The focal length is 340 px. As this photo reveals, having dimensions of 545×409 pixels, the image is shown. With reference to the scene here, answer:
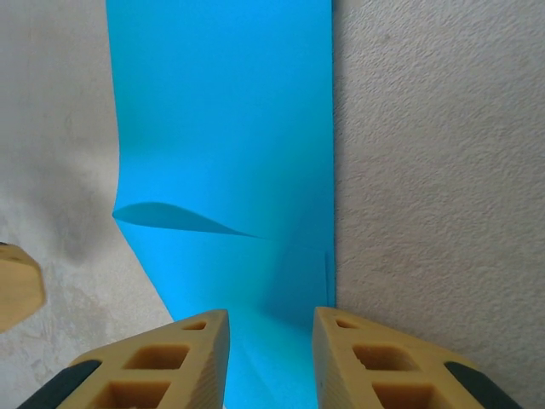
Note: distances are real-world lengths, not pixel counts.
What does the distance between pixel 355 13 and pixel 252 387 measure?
11.4 centimetres

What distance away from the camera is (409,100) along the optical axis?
0.07 metres

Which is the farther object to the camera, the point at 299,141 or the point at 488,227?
the point at 299,141

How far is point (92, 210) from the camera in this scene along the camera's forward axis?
0.16 meters

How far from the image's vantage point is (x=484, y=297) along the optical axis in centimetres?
7.0

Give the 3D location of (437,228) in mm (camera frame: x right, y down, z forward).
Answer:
(37, 6, 74)

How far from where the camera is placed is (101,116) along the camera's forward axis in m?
0.15

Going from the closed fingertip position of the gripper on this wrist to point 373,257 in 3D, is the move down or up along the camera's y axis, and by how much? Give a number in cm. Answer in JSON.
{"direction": "up", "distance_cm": 2.0}

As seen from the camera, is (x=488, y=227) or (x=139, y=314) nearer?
(x=488, y=227)

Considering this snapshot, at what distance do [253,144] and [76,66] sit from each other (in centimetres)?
11.4

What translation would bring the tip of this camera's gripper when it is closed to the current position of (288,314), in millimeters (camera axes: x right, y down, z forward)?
(5, 0, 6)

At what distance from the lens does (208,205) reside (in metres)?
0.11

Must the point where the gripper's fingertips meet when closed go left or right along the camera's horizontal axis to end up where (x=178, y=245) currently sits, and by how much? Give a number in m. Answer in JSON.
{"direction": "left", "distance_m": 0.035}

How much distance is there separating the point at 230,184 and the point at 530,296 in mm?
80

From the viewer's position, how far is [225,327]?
0.09 metres

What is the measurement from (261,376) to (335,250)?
0.171 ft

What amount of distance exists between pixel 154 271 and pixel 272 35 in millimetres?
99

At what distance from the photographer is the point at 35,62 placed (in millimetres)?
182

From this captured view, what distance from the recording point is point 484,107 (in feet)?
0.21

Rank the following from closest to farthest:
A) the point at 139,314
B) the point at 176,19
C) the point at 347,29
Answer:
the point at 347,29
the point at 176,19
the point at 139,314

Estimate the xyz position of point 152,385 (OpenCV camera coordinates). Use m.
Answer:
(-0.021, 0.032, 0.059)

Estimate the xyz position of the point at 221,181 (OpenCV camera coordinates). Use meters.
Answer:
(-0.016, -0.007, 0.109)

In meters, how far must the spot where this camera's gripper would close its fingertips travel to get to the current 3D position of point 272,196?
0.04

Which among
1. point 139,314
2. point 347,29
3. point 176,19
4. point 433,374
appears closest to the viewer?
point 433,374

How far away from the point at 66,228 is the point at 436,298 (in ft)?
0.61

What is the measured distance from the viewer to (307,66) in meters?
0.09
